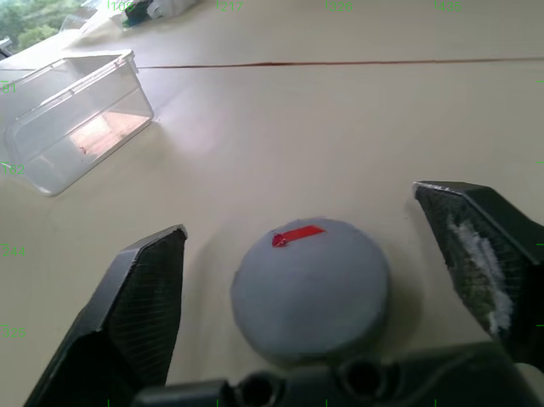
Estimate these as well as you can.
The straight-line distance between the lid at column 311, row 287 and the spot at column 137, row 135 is 0.190 m.
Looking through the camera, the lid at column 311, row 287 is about 0.085 m away.
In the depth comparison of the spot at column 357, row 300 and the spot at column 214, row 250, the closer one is the spot at column 357, row 300.
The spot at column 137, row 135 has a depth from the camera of 0.230 m.
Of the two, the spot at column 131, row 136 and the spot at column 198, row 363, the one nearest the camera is the spot at column 198, row 363.
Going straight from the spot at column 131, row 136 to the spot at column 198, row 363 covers 0.184 m.
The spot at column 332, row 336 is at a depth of 0.077 m.
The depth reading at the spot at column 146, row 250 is 0.078 m.
